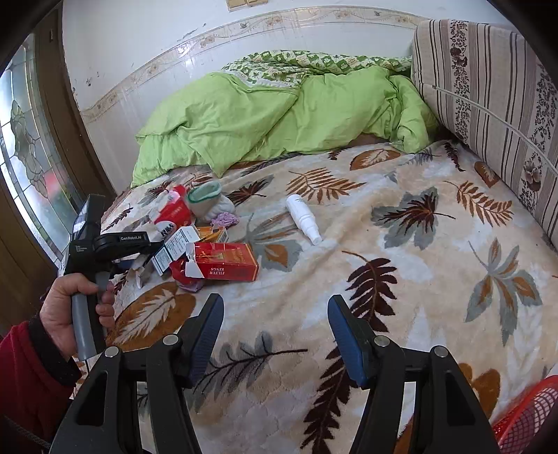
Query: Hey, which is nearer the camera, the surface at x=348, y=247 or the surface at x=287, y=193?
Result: surface at x=348, y=247
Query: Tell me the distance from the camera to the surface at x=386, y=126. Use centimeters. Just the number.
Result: 53.2
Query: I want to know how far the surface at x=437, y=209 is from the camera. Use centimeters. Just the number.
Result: 28.0
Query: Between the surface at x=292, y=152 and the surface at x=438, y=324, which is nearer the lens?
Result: surface at x=438, y=324
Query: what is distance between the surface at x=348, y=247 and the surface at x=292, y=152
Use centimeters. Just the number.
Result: 41.2
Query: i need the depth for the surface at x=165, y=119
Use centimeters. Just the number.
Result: 56.8
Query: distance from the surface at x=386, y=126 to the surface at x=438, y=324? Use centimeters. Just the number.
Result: 60.7
